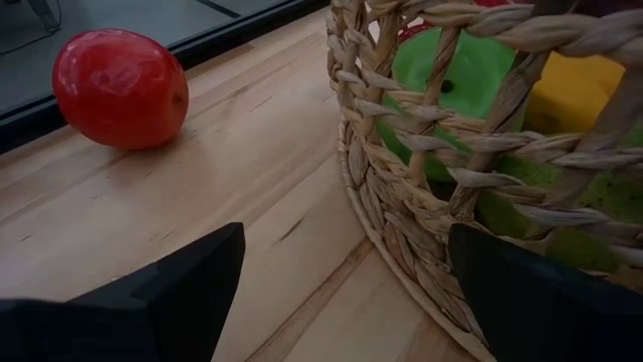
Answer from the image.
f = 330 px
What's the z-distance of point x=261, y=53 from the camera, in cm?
The camera sees point x=261, y=53 at a depth of 33.0 cm.
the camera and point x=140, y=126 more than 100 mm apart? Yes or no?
yes
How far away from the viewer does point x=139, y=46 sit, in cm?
Along the camera's viewing axis, point x=139, y=46 is 20.3 cm out.
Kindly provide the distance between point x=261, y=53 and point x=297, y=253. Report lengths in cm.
The Euclidean distance from point x=261, y=53 to point x=297, y=253 measures 22.9 cm.
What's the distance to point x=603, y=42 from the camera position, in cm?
Seen from the camera, point x=603, y=42 lies at a depth of 7.1 cm.
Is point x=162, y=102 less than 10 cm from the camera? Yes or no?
no
